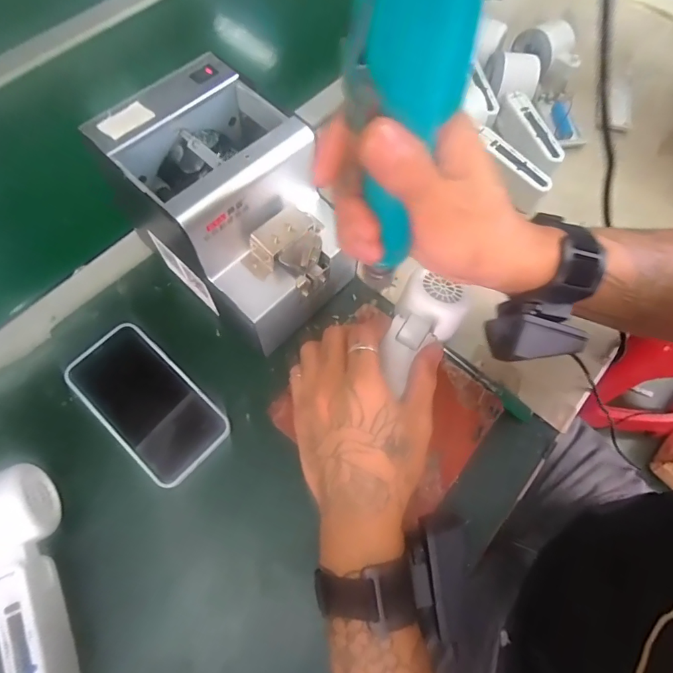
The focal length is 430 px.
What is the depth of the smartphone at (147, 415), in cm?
37.5
